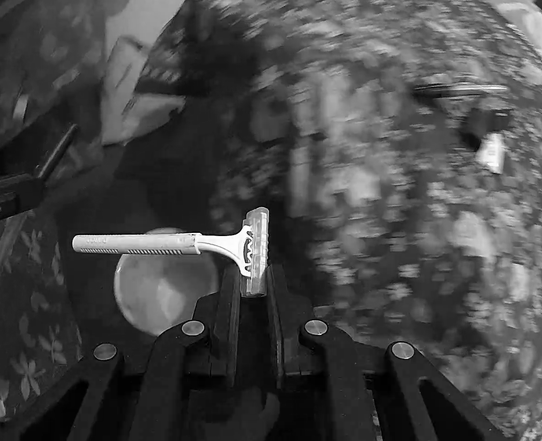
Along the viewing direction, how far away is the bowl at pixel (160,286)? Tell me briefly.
60.1 cm or so.
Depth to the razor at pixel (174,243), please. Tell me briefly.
Estimated at 12.9 cm.
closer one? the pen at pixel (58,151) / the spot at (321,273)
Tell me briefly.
The pen at pixel (58,151) is closer to the camera.
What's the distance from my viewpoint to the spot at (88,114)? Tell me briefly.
Roughly 63.2 cm.
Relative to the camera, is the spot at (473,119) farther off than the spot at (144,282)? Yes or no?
no
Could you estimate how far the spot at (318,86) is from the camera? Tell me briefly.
About 20.7 cm from the camera.
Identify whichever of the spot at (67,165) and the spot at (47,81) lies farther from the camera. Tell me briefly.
I think the spot at (67,165).
